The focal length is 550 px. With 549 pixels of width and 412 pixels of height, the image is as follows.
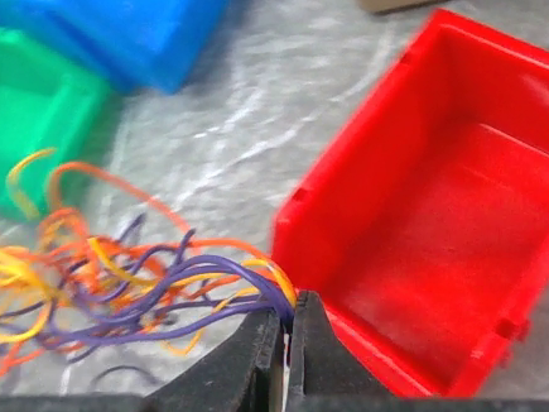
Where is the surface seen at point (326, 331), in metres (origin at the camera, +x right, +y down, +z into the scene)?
(0.010, 0.025, 0.108)

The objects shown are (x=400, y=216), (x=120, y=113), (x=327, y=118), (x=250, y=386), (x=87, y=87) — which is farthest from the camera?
(x=120, y=113)

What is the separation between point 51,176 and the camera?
15.83 inches

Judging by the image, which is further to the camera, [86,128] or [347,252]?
[86,128]

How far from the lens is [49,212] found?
0.418 m

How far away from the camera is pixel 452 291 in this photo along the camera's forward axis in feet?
0.986

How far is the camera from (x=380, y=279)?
0.318 metres

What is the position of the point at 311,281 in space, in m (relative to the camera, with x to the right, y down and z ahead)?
(0.021, 0.043, 0.312)

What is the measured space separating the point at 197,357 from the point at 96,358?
74mm

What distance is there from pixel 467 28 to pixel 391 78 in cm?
4.5

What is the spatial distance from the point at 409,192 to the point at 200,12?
201 mm

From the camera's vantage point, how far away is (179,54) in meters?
0.395

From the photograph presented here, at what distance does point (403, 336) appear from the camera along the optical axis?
301mm

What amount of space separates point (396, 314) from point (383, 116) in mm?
111

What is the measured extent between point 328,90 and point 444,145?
9.4 centimetres

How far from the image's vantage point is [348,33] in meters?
0.396

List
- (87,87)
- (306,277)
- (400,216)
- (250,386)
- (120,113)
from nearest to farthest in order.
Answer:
(250,386), (306,277), (400,216), (87,87), (120,113)

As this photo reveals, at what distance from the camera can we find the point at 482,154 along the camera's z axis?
325 millimetres

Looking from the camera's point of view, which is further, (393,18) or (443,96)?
(393,18)

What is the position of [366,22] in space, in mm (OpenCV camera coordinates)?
(67, -131, 395)

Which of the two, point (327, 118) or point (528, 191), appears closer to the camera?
point (528, 191)

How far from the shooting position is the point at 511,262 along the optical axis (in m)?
0.294

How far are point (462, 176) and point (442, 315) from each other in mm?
85
